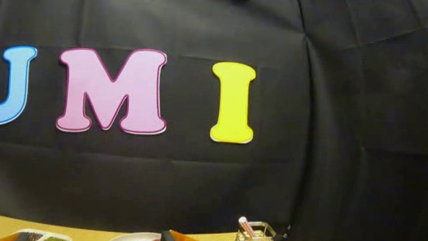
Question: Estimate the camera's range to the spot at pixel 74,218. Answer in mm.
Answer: 684 millimetres

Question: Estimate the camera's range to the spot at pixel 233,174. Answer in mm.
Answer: 839 millimetres

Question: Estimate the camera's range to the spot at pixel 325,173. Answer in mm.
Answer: 859 millimetres

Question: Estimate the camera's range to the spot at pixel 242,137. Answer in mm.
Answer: 853 millimetres

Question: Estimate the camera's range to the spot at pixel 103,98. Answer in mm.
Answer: 731 millimetres

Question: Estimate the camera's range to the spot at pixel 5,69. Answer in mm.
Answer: 644 millimetres

